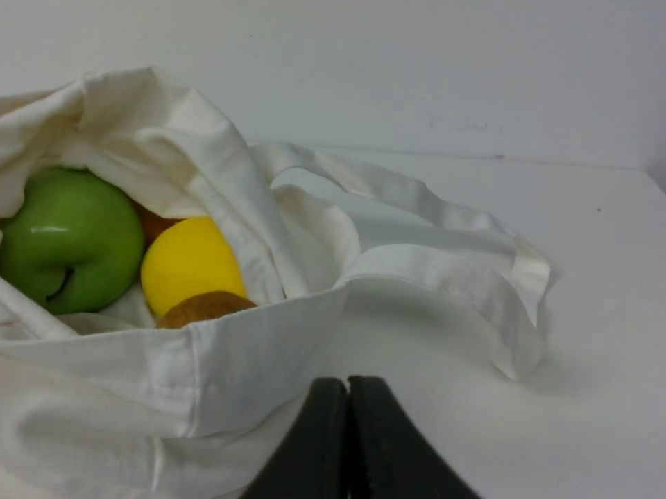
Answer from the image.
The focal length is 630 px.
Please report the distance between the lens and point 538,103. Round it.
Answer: 55 cm.
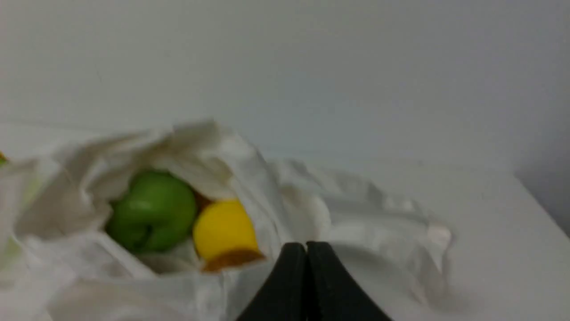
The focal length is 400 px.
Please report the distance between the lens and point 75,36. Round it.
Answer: 49 cm.
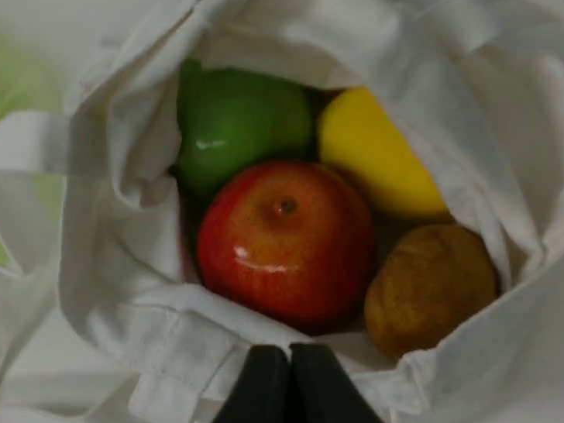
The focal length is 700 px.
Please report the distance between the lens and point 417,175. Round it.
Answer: 34 cm.
